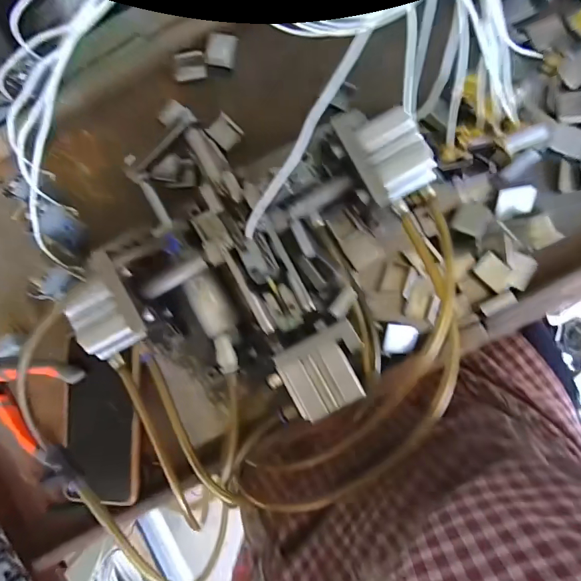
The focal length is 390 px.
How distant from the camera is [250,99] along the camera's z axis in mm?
394

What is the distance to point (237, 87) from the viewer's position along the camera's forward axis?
0.394 metres

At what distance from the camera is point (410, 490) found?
319mm

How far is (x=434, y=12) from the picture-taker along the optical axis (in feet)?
0.963

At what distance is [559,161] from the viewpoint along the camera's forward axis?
0.368m

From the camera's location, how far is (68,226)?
14.74 inches

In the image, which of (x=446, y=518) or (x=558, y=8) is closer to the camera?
(x=446, y=518)

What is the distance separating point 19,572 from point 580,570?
0.465 m

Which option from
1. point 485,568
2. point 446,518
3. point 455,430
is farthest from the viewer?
point 455,430

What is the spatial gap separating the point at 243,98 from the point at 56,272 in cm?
24.8

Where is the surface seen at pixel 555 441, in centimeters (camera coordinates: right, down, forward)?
(23.8, 13.5, 34.9)

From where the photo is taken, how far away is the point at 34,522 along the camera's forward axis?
40.0 cm

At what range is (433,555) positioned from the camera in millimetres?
225

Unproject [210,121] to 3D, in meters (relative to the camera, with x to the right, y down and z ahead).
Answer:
(-0.081, -0.171, 0.393)

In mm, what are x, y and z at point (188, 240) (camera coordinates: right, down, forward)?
(-92, -44, 348)

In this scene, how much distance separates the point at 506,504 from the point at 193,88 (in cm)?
43.2

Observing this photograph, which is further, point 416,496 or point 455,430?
point 455,430

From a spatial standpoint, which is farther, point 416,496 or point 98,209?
point 98,209

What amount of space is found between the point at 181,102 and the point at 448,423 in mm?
403

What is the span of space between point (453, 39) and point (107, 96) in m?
0.316

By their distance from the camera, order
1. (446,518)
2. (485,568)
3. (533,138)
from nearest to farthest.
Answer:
(485,568), (446,518), (533,138)

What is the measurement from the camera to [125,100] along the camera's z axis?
39.5 centimetres

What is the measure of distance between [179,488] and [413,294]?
277 mm
